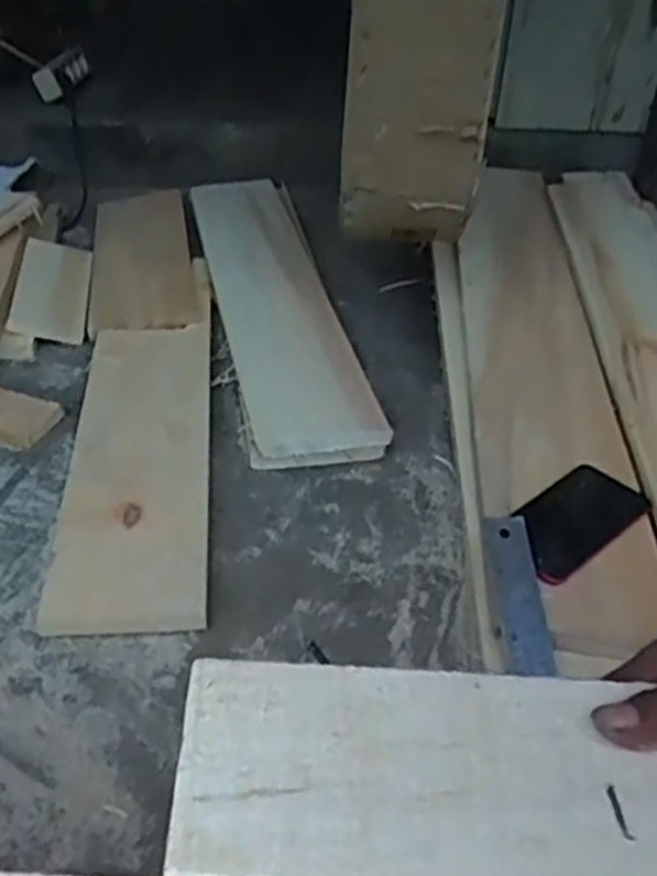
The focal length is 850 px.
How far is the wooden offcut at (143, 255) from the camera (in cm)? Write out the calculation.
Endpoints: (143, 194), (143, 329)
Real size ≈ 19.3 cm
Size in pixels = 329 − 194 = 135 px
Depth = focal length × real size / size in pixels = 850 × 19.3 / 135 = 121.5 cm
